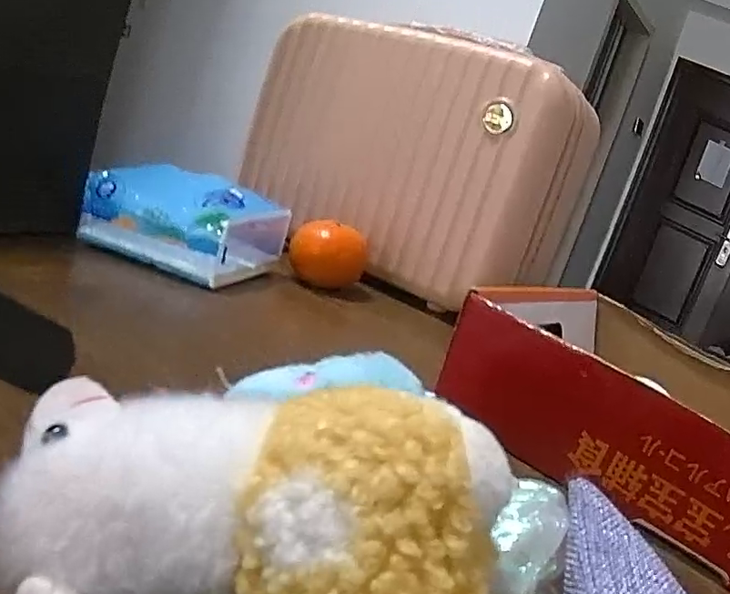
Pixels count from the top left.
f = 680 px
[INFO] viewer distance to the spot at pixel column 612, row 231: 4.64 metres
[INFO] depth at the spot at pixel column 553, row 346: 0.33 metres
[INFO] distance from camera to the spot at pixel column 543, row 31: 2.77 metres
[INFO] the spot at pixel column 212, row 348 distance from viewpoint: 0.37 metres
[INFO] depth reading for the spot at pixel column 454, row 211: 0.56 metres
